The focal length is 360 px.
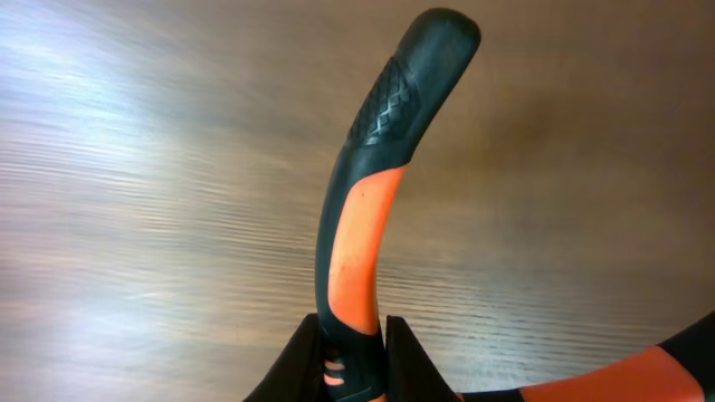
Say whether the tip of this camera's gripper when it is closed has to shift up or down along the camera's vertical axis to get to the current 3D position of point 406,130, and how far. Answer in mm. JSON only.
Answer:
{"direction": "up", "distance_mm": 47}

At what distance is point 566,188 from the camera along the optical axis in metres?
0.164

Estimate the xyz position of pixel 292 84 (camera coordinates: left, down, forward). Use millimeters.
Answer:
(27, -51, 160)

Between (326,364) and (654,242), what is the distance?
17.2 centimetres

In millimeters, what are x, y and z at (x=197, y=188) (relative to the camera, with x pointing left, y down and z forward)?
(74, -5, 170)

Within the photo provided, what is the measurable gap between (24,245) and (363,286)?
0.196 m

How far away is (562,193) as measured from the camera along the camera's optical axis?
0.165m

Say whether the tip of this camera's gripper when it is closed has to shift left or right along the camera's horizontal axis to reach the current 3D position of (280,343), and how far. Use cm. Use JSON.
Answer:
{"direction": "left", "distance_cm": 3.7}

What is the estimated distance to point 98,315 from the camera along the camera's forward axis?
7.22 inches

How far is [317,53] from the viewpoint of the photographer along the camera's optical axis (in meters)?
0.157

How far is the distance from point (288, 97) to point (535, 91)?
0.356 feet

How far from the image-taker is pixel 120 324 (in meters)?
0.184

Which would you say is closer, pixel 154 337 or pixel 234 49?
pixel 234 49

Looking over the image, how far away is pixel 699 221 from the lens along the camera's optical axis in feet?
0.541

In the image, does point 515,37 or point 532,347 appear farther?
point 532,347

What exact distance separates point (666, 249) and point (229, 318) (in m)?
0.212

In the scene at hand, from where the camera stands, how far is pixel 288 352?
0.233ft

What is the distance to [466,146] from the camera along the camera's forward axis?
162 mm

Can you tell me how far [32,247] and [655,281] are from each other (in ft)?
0.995

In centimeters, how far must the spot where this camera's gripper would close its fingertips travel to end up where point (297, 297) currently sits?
8.9

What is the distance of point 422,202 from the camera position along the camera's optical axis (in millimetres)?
168

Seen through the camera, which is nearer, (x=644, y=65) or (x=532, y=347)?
(x=644, y=65)

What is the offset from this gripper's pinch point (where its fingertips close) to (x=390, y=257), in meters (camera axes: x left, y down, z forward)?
(-0.017, -0.007, 0.078)

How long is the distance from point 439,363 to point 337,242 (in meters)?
0.141

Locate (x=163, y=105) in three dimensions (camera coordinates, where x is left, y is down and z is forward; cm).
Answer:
(8.7, -4.3, 16.4)
